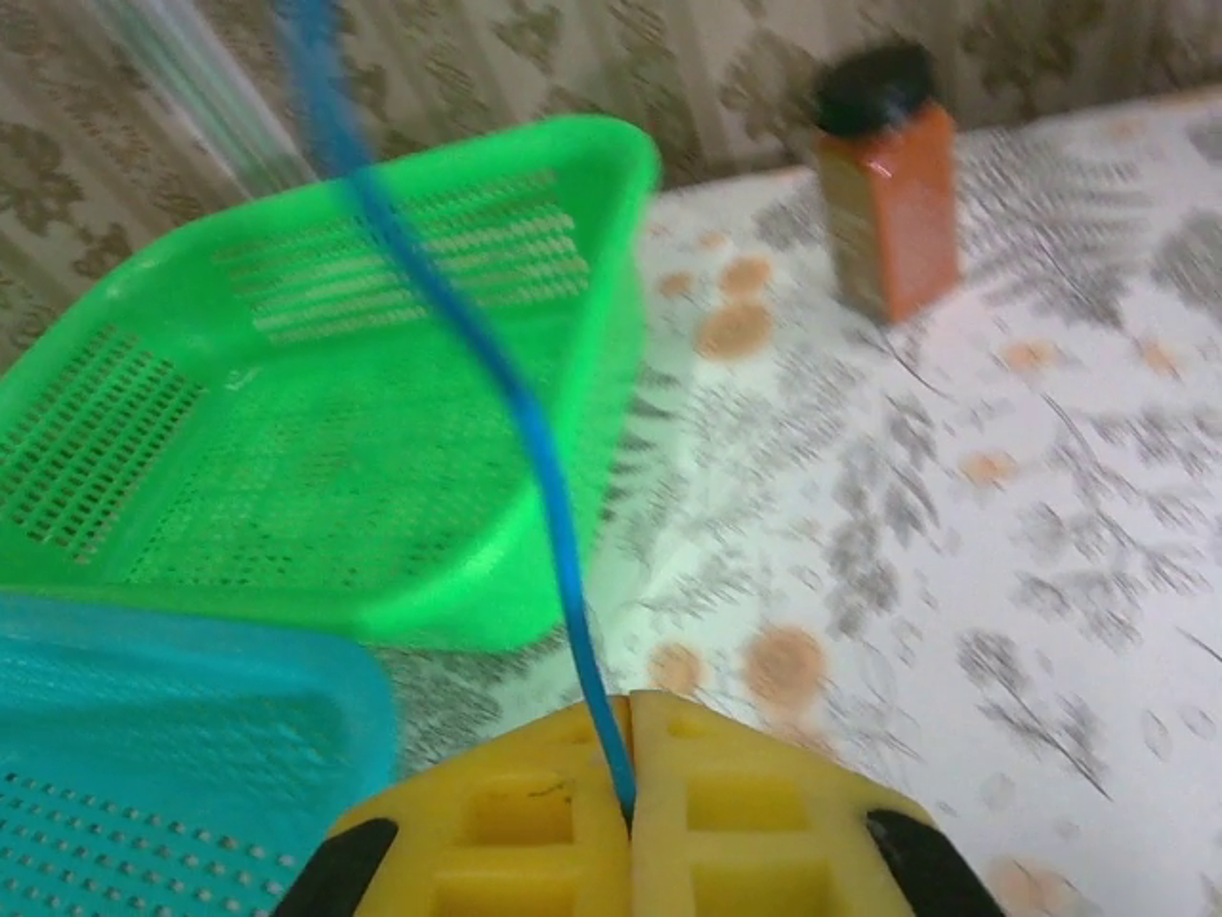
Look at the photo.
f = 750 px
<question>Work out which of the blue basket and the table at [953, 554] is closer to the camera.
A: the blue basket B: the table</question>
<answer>B</answer>
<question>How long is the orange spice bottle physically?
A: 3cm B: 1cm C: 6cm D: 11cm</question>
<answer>D</answer>
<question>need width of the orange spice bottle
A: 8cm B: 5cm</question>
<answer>B</answer>
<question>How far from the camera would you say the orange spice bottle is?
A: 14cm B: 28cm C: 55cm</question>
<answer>B</answer>
